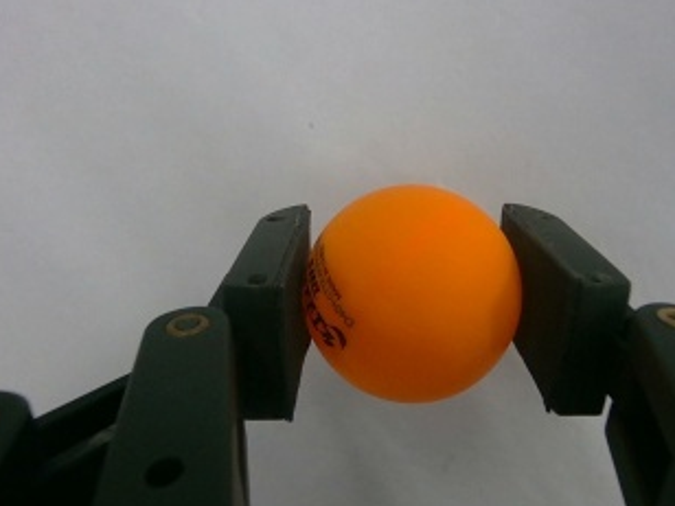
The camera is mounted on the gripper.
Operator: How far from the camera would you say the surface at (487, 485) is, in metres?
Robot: 0.132 metres
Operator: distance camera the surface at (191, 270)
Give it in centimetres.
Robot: 14.3 centimetres
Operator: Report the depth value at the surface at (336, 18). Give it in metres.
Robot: 0.135 metres
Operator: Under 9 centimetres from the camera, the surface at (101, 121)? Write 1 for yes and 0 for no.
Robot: 0
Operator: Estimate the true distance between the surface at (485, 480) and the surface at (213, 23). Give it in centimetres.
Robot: 15.3 centimetres
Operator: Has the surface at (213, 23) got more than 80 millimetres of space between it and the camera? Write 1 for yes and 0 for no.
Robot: 1
